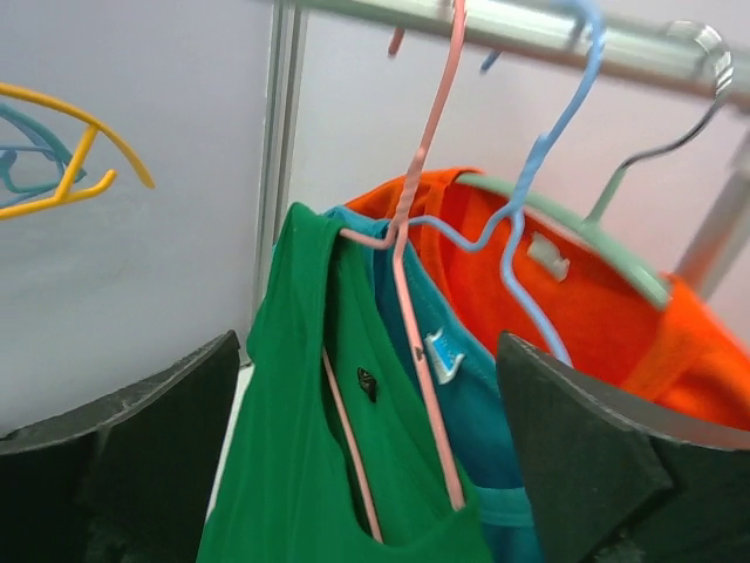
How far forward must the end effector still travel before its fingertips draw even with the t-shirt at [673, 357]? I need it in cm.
1.3 centimeters
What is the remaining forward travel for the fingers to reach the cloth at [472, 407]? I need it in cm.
1.7 centimeters
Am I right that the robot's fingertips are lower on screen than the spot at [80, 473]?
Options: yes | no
no
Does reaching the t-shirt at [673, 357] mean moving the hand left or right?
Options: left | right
right
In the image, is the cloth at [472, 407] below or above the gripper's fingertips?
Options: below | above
below
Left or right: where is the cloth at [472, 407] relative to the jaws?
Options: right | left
right
